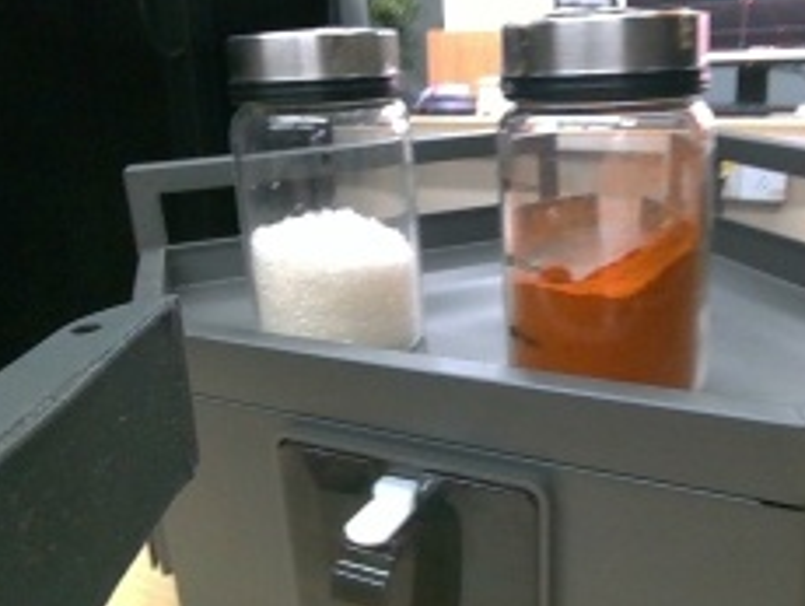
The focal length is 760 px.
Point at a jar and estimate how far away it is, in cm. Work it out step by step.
Position in the image: (610, 124)
Endpoints: (502, 199), (708, 199)
Size in the image = 708 − 502 = 206 px
True size ≈ 5.8 cm
Distance = focal length × true size ÷ size in the image = 760 × 5.8 ÷ 206 = 21.4 cm
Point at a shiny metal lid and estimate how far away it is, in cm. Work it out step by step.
Position in the image: (330, 54)
Endpoints: (228, 62), (395, 50)
Size in the image = √((395 − 228)² + (62 − 50)²) = 167 px
True size ≈ 5.5 cm
Distance = focal length × true size ÷ size in the image = 760 × 5.5 ÷ 167 = 25.0 cm
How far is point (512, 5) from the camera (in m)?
3.774
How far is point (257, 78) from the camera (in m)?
0.246
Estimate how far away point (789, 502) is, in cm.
16.1
